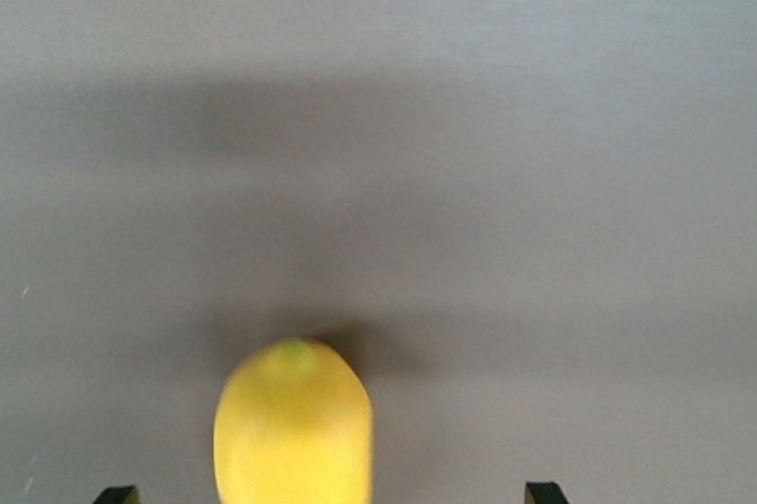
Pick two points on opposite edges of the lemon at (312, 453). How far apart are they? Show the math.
Real span ≈ 5.8 cm
Edges: (212, 453), (372, 453)
Apparent span = 372 − 212 = 160 px
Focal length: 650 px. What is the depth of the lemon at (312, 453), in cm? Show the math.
Distance from the camera = focal length × real span ÷ apparent span = 650 × 5.8 ÷ 160 = 23.6 cm
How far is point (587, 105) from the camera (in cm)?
23.5
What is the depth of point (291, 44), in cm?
23.6
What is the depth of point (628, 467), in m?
0.278
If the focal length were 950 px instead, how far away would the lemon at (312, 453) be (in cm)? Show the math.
Distance from the camera = focal length × real span ÷ apparent span = 950 × 5.8 ÷ 160 = 34.4 cm
